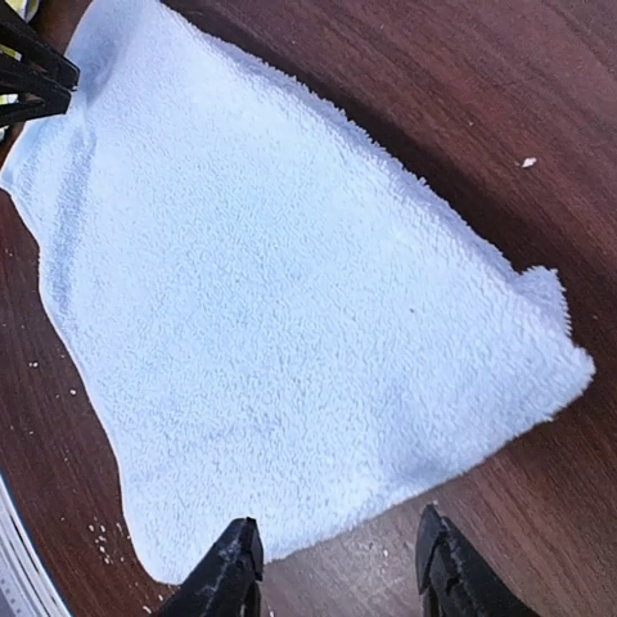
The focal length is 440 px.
**How should I move, left or right, to get my gripper in line with the towel at <302, 346>?
A. left B. right**
A

**Tell me whether the towel at <302, 346> is above or below the gripper axis in the wrist view, and how far. Report lengths in cm.**
Up: 1.1 centimeters

**distance from camera to the towel at <302, 346>?
A. 15.6 centimeters B. 24.3 centimeters C. 37.9 centimeters**
A

